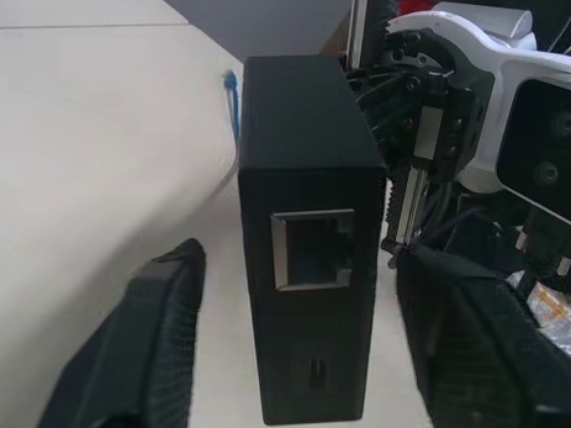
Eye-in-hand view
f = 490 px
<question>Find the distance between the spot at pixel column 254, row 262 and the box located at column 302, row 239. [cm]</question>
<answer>About 1 cm.</answer>
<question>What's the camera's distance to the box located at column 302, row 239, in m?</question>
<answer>That's 0.09 m.</answer>
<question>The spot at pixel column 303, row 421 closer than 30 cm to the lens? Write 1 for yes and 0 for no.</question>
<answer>1</answer>
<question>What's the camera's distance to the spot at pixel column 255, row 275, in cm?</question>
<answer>Close to 9 cm.</answer>
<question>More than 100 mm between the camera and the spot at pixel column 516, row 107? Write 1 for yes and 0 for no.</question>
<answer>1</answer>
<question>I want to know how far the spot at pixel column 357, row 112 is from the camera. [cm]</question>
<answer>It's 10 cm away.</answer>
